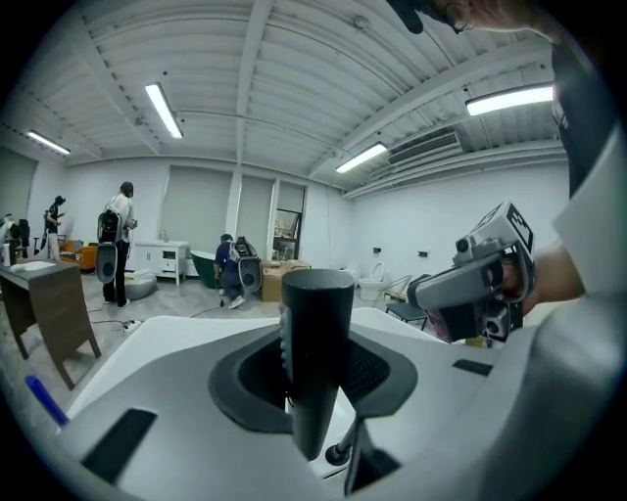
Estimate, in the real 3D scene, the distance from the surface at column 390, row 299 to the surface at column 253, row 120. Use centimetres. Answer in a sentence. Between the surface at column 390, row 299 and the surface at column 253, row 120, the distance is 409 cm.
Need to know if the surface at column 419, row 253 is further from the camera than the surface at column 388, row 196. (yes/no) No.
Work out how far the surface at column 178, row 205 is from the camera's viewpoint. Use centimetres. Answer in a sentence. The surface at column 178, row 205 appears at a camera distance of 257 cm.
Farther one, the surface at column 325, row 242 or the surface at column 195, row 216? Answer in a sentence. Checking the surface at column 325, row 242 against the surface at column 195, row 216, the farther from the camera turns out to be the surface at column 325, row 242.
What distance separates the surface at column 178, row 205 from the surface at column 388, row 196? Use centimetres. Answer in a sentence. The surface at column 178, row 205 and the surface at column 388, row 196 sit about 488 cm from each other.
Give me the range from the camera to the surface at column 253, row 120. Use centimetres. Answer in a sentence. The surface at column 253, row 120 sits 159 cm from the camera.
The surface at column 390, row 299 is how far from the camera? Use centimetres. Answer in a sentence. From the look of it, the surface at column 390, row 299 is 291 cm from the camera.
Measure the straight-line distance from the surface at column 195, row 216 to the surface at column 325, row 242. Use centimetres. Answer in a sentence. The vector from the surface at column 195, row 216 to the surface at column 325, row 242 has a length of 331 cm.
